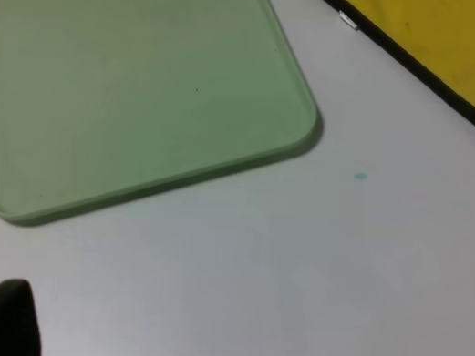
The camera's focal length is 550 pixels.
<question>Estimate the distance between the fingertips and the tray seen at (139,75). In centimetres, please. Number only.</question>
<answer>38.9</answer>
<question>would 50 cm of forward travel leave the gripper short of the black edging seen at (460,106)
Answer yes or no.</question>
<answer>no</answer>
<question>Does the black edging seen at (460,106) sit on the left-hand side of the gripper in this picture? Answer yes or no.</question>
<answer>no</answer>
